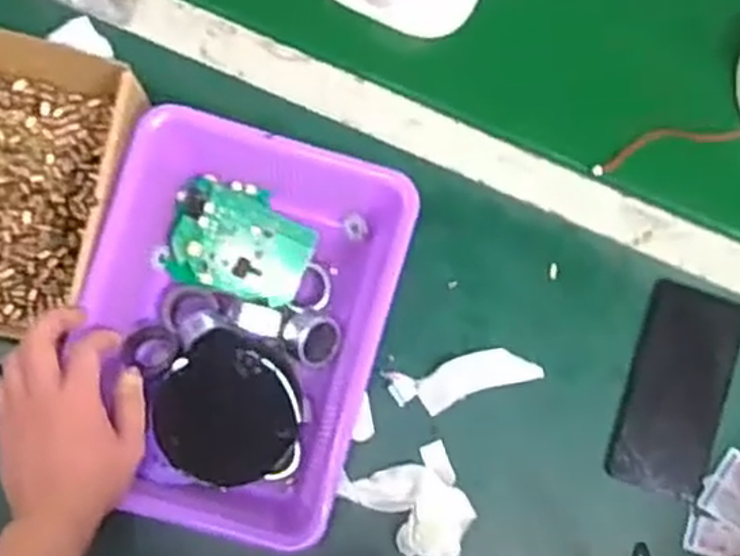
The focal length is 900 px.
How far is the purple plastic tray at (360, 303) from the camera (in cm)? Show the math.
Edges: (283, 135), (169, 523)
True size: about 28.6 cm
Size in pixels = sqrt((283 - 169)^2 + (523 - 135)^2) = 404 px
Depth = focal length * true size / size in pixels = 900 * 28.6 / 404 = 63.7 cm
